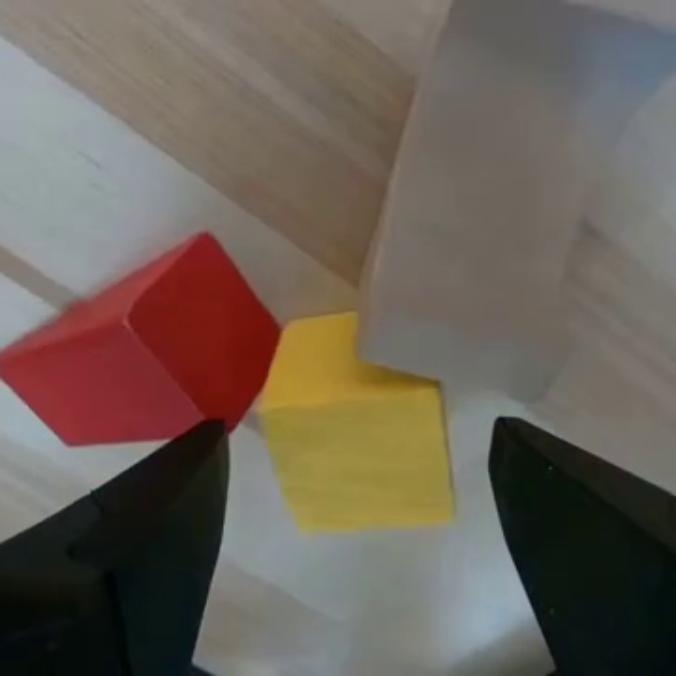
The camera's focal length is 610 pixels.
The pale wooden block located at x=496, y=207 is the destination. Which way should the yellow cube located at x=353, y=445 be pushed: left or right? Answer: Right
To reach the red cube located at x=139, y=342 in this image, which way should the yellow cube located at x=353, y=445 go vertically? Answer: Up
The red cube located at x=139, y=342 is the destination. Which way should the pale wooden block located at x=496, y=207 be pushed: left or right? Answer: Left
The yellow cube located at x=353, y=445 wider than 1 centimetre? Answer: Yes
